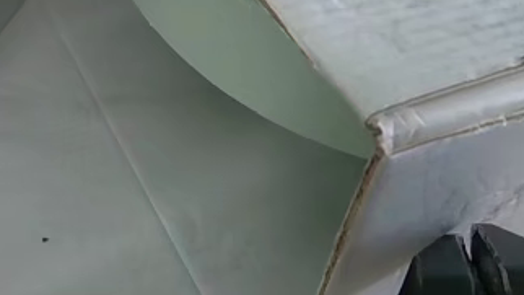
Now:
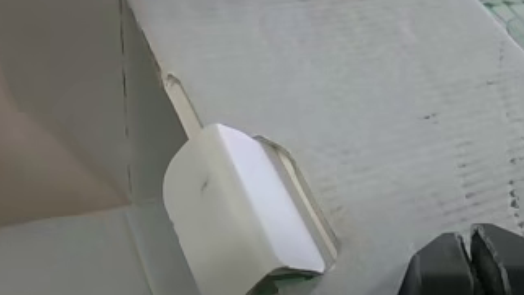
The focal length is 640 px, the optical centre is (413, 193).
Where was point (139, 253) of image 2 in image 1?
[50, 14]
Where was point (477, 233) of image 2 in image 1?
on the gripper
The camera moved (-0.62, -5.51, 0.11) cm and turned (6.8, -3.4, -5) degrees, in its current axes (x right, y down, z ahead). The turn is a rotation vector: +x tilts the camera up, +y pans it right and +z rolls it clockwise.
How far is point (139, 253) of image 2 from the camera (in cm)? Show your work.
In image 1: (50, 14)
Lens distortion: small
Corrected for the turn = (50, 14) rotated by (-6.8, 3.4, 5) degrees = (120, 70)
Disparity in y = 70 - 253 = -183 px
Pixels from centre = 70 - 193 = -123 px
Depth = (focal length * move down - pixels from centre * move ahead) / disparity = (640 * (-5.51) - (-123) * 0.11) / (-183) = (-3526.4 - (-13.53)) / (-183) = -3512.87 / (-183) = 19.2 cm
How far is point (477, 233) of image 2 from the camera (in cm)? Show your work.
In image 1: it moves with the camera, so can't triangulate
Depth ≈ 9.9 cm
